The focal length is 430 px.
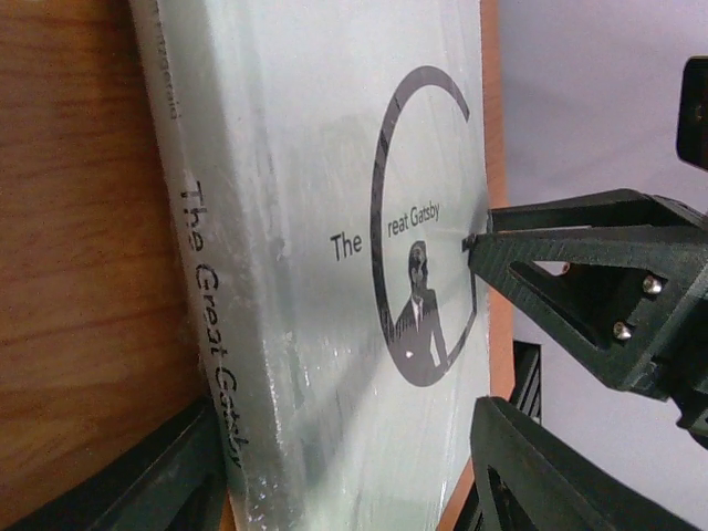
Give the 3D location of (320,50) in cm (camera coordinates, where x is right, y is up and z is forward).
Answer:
(-0.7, 4.9, 9.6)

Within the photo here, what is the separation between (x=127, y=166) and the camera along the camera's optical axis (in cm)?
7.9

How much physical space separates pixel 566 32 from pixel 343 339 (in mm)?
398

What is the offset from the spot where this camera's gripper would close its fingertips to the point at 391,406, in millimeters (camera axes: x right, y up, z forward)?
(12, -9, 39)

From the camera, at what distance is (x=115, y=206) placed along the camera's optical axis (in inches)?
3.06

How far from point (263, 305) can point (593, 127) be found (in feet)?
1.373

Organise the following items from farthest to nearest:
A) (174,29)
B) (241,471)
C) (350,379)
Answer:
(350,379) > (241,471) > (174,29)

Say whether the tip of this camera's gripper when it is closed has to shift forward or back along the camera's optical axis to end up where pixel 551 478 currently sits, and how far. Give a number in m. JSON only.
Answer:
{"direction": "back", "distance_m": 0.026}

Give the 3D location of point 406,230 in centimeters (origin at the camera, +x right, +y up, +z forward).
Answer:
(1.8, 1.2, 14.0)

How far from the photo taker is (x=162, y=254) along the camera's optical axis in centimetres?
8.6

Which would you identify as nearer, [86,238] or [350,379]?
[86,238]

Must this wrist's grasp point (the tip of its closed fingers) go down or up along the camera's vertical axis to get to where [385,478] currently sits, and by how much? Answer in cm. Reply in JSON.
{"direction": "down", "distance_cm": 3.1}

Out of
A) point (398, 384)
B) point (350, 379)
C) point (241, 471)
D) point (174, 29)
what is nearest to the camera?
point (174, 29)

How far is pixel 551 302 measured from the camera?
17.9cm

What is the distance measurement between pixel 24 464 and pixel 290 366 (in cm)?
4.6

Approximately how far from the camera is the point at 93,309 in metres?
0.075

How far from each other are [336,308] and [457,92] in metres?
0.120

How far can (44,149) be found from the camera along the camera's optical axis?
6.8 cm

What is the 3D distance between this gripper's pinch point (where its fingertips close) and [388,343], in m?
0.040

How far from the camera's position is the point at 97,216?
7.5 centimetres

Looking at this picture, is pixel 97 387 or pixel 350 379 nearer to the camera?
pixel 97 387

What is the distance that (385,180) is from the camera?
127 mm

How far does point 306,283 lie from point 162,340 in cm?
3.1

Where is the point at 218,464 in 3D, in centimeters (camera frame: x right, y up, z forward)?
(-2.7, -4.1, 8.9)

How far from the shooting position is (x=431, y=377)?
16.3 centimetres

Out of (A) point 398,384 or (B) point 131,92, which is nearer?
(B) point 131,92

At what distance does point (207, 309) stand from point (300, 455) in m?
0.038
